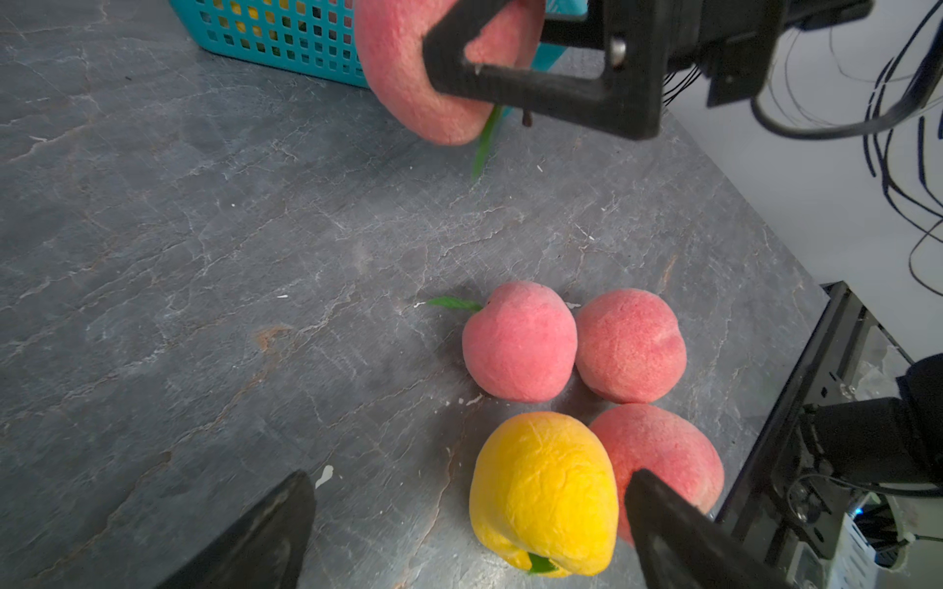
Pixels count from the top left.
does the pink-red toy peach at (x=518, y=336) fall within 20 centimeters of gripper tips
=> Yes
Gripper fingertips — closer to the turquoise basket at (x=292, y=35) or the fruit at (x=541, y=501)?
=> fruit
